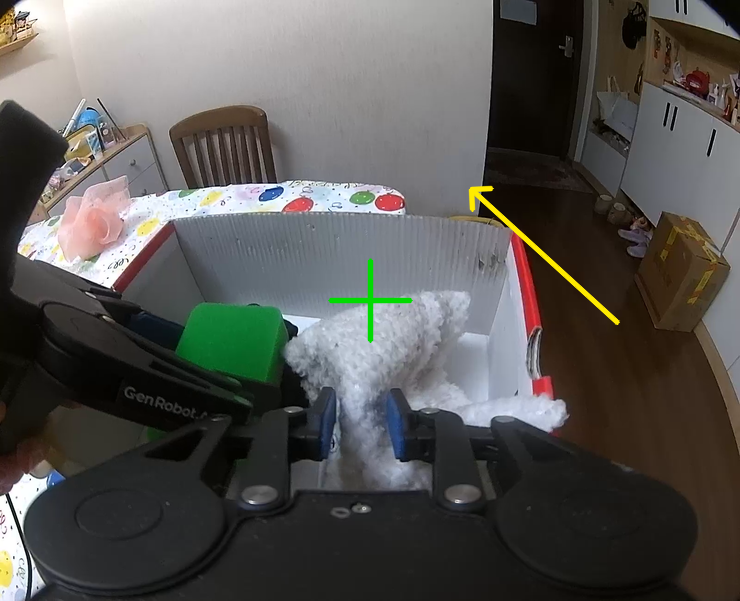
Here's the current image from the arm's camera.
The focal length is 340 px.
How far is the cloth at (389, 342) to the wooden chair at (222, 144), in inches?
Somewhere around 48.8 in.
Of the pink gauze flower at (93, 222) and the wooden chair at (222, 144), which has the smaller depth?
Going with the pink gauze flower.
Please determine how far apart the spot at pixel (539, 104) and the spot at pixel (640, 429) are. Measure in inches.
Roughly 93.7 in in a straight line.
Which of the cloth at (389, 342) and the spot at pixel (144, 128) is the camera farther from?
It would be the spot at pixel (144, 128).
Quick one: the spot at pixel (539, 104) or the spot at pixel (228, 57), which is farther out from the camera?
It would be the spot at pixel (539, 104).
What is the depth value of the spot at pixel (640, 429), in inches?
About 33.4 in from the camera.
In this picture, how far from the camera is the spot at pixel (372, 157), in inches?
It's 43.9 in away.
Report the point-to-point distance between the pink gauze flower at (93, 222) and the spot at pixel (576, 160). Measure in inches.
Roughly 118.8 in in a straight line.
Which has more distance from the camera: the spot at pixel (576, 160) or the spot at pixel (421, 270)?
The spot at pixel (576, 160).
